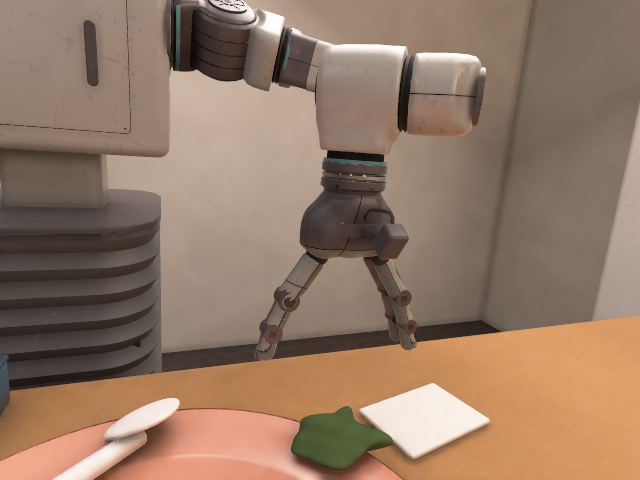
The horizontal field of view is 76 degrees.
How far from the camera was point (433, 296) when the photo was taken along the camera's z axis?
100.42 inches

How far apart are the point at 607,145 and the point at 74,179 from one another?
221.9 cm

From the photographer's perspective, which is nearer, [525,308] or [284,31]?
[284,31]

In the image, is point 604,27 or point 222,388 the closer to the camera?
point 222,388

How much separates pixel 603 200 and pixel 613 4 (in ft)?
3.004

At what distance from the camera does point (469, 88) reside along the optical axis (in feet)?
1.048

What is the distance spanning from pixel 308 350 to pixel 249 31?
1777mm

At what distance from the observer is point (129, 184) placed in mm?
1804

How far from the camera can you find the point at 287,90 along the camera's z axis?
1957mm

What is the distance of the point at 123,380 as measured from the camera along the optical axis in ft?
1.707

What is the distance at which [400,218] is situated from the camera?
234.0 cm

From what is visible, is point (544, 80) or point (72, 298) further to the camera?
point (544, 80)

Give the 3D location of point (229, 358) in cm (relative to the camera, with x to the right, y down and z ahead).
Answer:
(-44.6, 58.4, 201.6)

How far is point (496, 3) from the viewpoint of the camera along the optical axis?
2.255 meters

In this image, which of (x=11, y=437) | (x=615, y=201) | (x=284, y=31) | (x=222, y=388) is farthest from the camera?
(x=615, y=201)

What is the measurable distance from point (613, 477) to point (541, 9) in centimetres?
258.6

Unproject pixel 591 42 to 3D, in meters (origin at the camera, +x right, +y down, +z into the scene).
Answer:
(1.339, -0.974, 2.017)

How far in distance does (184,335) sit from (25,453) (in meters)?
1.753

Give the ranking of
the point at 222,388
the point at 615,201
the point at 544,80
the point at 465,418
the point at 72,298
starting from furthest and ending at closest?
the point at 544,80
the point at 615,201
the point at 72,298
the point at 222,388
the point at 465,418

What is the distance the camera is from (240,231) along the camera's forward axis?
202.7 centimetres

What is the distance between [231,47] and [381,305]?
1.991m

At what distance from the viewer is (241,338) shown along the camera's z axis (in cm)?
215.4

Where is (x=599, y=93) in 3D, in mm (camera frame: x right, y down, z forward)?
(1356, -711, 1984)
